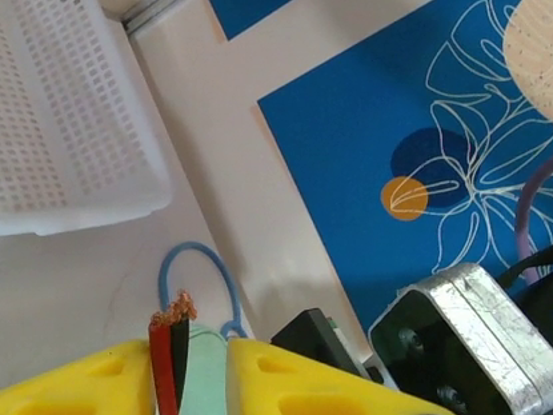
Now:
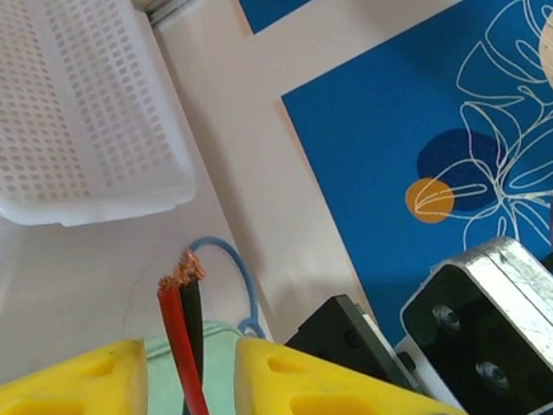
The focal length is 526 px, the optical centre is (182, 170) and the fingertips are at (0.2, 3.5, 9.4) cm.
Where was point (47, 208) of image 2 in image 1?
[23, 218]
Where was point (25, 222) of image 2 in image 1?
out of view
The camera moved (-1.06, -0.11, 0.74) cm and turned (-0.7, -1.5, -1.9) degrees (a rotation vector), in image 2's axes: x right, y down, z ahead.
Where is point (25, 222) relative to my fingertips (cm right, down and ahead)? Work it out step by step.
Match in image 1: out of view, so can't triangulate
Depth by eye ≈ 32.8 cm
Right of the camera = (x - centre x) · depth / focal length = (25 - 182) · 32.8 / 526 = -9.8 cm
Down from the camera = (y - centre y) · depth / focal length = (222 - 170) · 32.8 / 526 = 3.2 cm
Offset = (right, down, depth) - fingertips = (-9.8, 3.2, 32.8) - (0.2, 3.5, 9.4) = (-10.0, -0.3, 23.4) cm
Between the fingers? no
